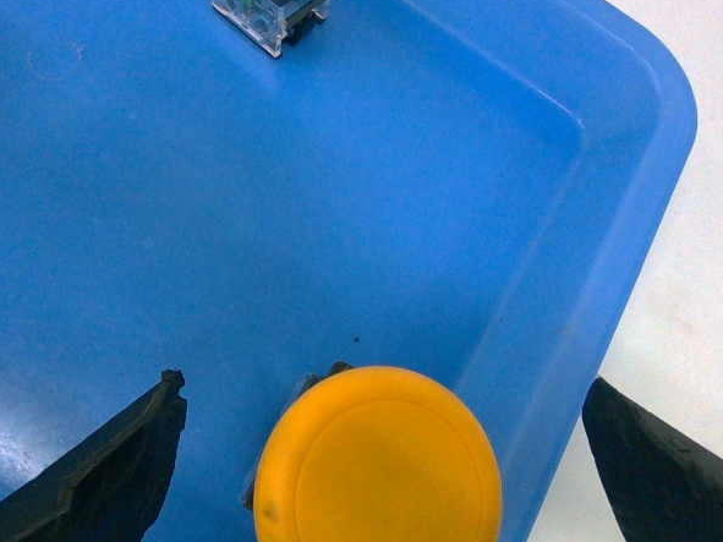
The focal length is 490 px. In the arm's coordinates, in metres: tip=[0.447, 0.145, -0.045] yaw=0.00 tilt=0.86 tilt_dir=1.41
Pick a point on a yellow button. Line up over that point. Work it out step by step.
Yellow button: pixel (378, 470)
Going straight down, the gripper lands at: (382, 398)
Offset right in the picture: about -0.008 m
Offset up in the picture: about -0.013 m
Picture right, in the arm's axes = (cos(yaw), sin(yaw)) = (cos(0.00), sin(0.00)) = (1.000, 0.000)
Picture up, in the arm's axes = (-sin(yaw), cos(yaw)) = (0.000, 1.000)
Move = offset right * picture right + offset up * picture up = -0.008 * (1.000, 0.000) + (-0.013) * (0.000, 1.000) = (-0.008, -0.013) m
Goal = tip + move = (0.447, 0.145) + (-0.008, -0.013) = (0.439, 0.132) m
Distance to move = sqrt((-0.008)^2 + (-0.013)^2) = 0.015 m
Lined up to begin with (within 0.02 m)? 0.015 < 0.02, so yes
